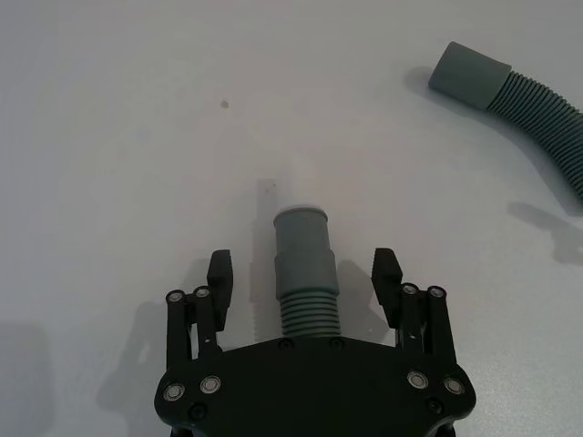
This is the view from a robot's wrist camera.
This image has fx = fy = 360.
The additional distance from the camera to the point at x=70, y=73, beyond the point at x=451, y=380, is 5 inches.
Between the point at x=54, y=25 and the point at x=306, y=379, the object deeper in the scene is the point at x=54, y=25.
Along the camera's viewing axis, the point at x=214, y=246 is 7 inches out.
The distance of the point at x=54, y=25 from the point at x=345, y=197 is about 9 inches.
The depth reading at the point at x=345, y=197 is 8 inches.
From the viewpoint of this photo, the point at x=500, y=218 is 8 inches away.
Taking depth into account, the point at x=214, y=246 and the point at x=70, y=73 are 6 inches apart.
